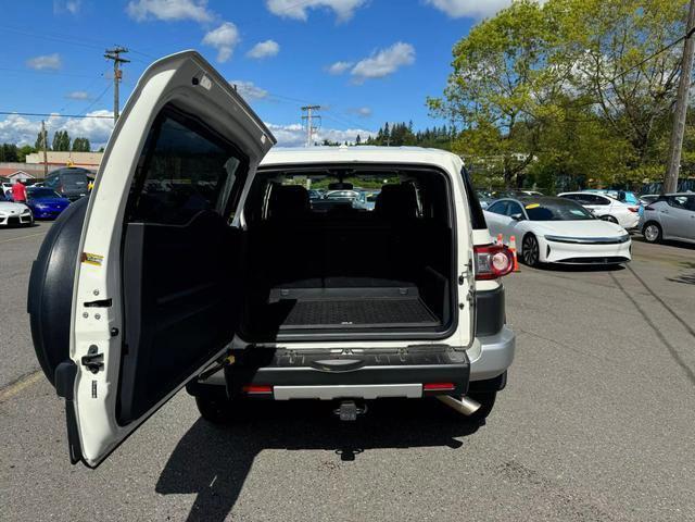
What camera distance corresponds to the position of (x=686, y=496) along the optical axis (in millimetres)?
2641

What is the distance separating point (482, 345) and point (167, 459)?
195 cm

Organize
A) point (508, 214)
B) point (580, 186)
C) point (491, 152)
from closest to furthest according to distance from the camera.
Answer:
point (508, 214)
point (491, 152)
point (580, 186)

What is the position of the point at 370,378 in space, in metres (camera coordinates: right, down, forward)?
(0.12, 0.61, 2.67)

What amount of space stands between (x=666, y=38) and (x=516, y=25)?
701 centimetres

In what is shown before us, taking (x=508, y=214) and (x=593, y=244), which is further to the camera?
(x=508, y=214)

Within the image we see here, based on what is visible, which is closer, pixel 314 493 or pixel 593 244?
pixel 314 493

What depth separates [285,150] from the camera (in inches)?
128

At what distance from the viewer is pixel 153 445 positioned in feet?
10.4

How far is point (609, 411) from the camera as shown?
12.0ft

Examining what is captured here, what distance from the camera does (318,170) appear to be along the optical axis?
3.20 m

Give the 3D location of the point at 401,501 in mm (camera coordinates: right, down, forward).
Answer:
(273, 1222, 2605)

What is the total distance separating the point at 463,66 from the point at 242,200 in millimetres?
28395

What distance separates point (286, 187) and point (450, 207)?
6.62 feet

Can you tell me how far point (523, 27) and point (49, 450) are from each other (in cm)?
2903

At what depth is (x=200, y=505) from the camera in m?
2.58

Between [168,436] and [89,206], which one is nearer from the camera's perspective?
[89,206]

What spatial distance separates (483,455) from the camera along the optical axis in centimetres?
306

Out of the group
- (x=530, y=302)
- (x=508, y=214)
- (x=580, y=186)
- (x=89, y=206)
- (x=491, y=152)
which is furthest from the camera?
(x=580, y=186)

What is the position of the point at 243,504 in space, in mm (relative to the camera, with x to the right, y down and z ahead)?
(-523, 1224, 2588)

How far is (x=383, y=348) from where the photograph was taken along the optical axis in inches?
114

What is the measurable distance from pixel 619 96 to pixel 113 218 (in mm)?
30359

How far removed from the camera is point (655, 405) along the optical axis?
3770 mm
